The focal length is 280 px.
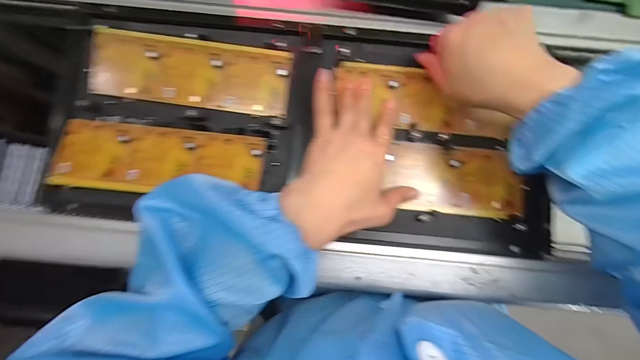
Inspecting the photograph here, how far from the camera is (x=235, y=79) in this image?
305mm

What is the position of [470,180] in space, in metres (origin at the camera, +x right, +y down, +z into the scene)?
(0.165, 0.000, 0.305)

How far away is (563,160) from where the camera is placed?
198 mm

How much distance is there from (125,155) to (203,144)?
0.08 m

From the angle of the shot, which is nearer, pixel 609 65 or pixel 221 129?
pixel 609 65

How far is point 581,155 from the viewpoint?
19.2cm

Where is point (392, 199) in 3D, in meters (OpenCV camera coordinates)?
(0.071, 0.019, 0.271)

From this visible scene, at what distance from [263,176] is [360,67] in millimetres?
164

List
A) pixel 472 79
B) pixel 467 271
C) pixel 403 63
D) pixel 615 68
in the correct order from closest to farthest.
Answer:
pixel 615 68 → pixel 472 79 → pixel 467 271 → pixel 403 63

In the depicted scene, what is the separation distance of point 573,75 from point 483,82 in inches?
2.26

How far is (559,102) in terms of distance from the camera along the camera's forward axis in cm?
18.8

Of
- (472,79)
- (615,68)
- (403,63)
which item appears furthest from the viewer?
(403,63)

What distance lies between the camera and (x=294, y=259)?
0.19 metres

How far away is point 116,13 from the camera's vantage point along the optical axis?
0.30 m

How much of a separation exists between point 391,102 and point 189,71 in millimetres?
223

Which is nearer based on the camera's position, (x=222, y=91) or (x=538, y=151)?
(x=538, y=151)

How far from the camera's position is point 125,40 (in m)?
0.30

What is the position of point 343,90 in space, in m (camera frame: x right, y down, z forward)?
(0.025, -0.097, 0.300)

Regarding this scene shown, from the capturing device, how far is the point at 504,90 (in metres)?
0.22

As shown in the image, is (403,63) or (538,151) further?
(403,63)

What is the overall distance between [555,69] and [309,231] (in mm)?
227

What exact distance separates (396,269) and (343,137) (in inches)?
5.85

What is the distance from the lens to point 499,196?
302mm
